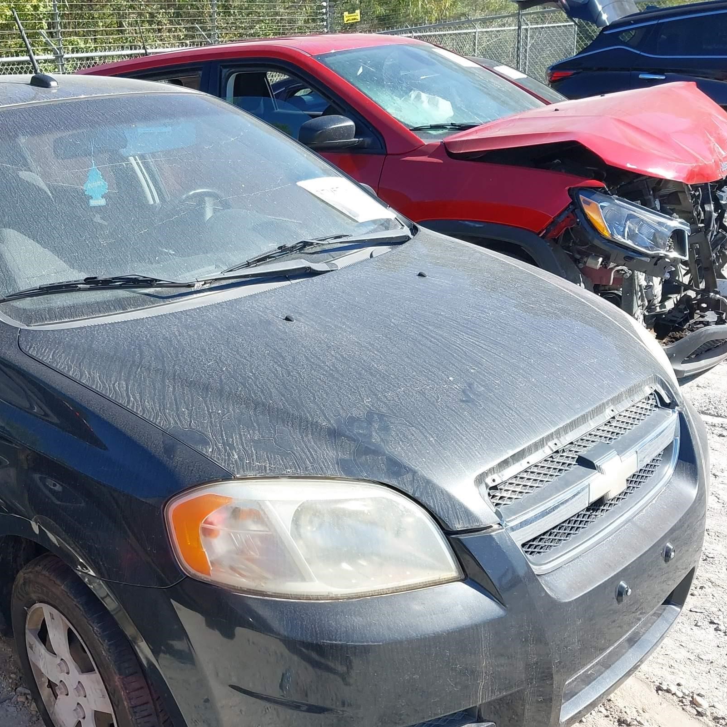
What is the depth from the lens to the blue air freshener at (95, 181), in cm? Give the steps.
Edge pixels: (89, 168), (104, 205)
True span parallel to the image plane ≈ 12.3 cm
Span in the image = √((104 - 89)² + (205 - 168)²) = 40 px
Focal length ≈ 960 px
Distance from the camera = focal length × true span / span in the image = 960 × 12.3 / 40 = 295.2 cm
